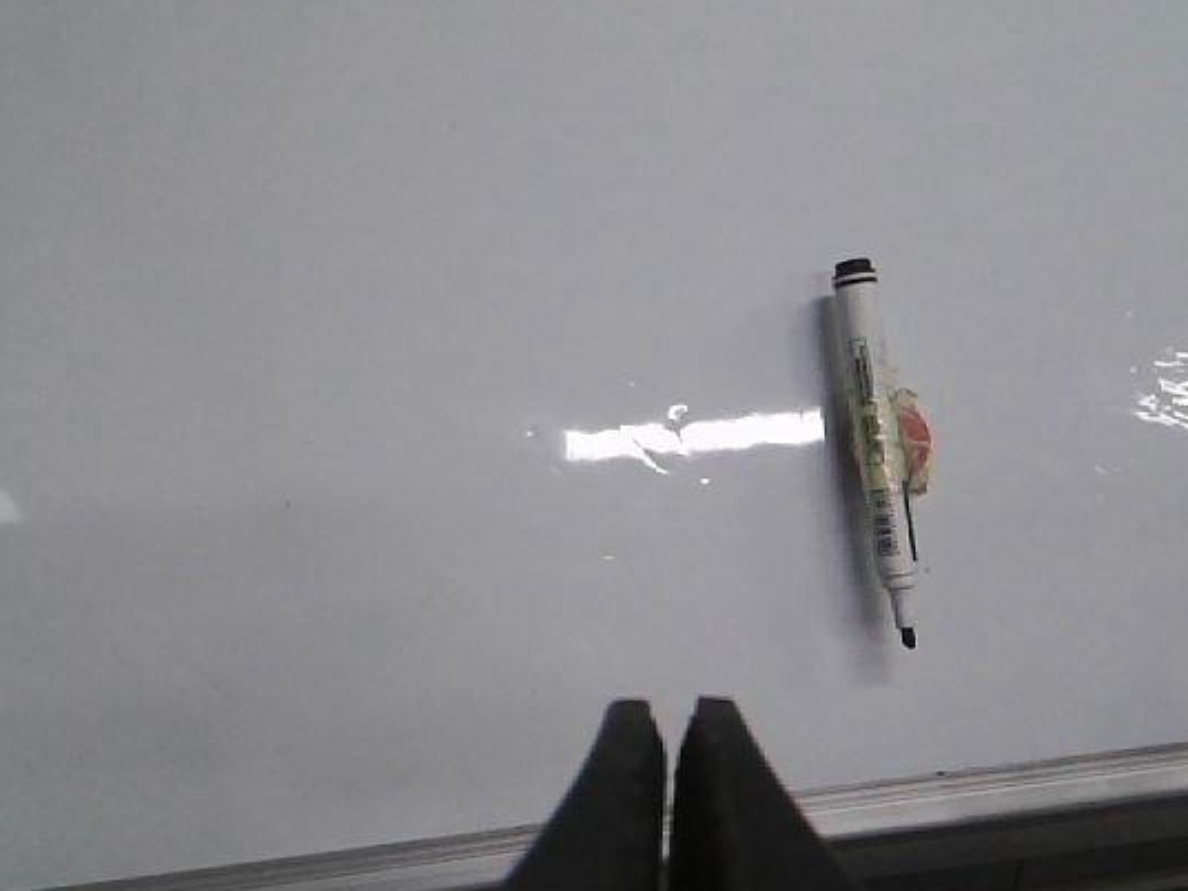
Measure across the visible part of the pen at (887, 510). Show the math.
Actual span: about 13.5 cm
Endpoints: (849, 259), (909, 647)
Span in the image = sqrt((909 - 849)^2 + (647 - 259)^2) = 393 px
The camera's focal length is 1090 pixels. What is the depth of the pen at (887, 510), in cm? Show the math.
Depth = focal length * actual span / span in the image = 1090 * 13.5 / 393 = 37.4 cm
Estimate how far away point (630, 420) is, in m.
0.385
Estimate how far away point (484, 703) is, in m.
0.377
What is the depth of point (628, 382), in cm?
38.5
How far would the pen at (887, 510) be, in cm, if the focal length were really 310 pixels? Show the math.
Depth = focal length * actual span / span in the image = 310 * 13.5 / 393 = 10.6 cm
